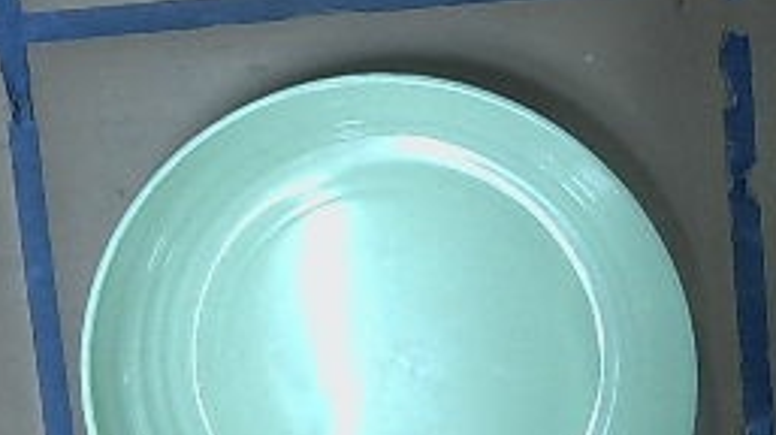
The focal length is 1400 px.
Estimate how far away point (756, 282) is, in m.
0.475
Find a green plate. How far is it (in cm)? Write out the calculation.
Position in the image: (391, 370)
Edges: (84, 358), (696, 392)
Size in the image = √((696 − 84)² + (392 − 358)²) = 613 px
Actual size ≈ 20.7 cm
Distance = focal length × actual size ÷ size in the image = 1400 × 20.7 ÷ 613 = 47.3 cm
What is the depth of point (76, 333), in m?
0.489
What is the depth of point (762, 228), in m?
0.473
